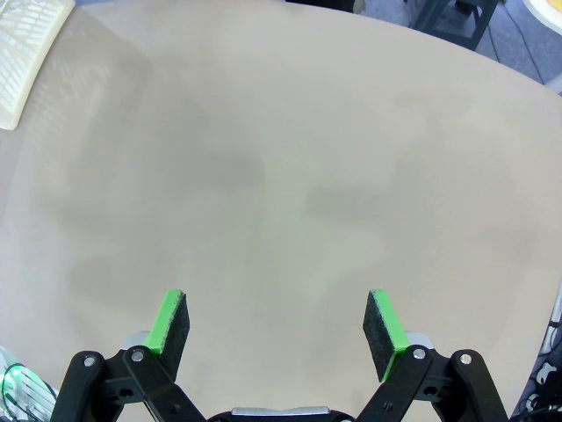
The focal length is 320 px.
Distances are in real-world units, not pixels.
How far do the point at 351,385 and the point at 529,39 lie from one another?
1.852 meters

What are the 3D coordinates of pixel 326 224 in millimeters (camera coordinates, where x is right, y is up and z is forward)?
(43, -7, 315)

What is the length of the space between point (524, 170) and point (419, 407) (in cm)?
29.9

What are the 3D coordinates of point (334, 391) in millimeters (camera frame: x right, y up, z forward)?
(55, -186, 303)

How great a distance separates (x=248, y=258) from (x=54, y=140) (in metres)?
0.327

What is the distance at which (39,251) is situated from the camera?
0.351 meters

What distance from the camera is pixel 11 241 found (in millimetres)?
359

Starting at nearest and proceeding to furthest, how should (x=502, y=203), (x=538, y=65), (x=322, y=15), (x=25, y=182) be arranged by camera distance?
(x=502, y=203)
(x=322, y=15)
(x=25, y=182)
(x=538, y=65)

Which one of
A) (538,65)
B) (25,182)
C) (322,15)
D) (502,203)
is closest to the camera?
(502,203)

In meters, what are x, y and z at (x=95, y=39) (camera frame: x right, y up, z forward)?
(-0.281, 0.267, 0.362)

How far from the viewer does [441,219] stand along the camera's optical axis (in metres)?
0.303

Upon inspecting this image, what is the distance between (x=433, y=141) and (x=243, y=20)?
0.871 feet

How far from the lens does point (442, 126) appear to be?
0.308 metres

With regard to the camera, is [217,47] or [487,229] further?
[217,47]

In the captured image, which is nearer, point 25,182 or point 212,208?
point 212,208

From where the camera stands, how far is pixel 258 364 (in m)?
0.313

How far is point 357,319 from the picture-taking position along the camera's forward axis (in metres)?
0.306

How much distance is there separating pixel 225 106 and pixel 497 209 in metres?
0.324

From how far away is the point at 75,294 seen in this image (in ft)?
1.117

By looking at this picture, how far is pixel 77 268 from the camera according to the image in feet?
1.121

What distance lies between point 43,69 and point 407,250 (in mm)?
592

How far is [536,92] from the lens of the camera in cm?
29.5

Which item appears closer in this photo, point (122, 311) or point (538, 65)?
point (122, 311)
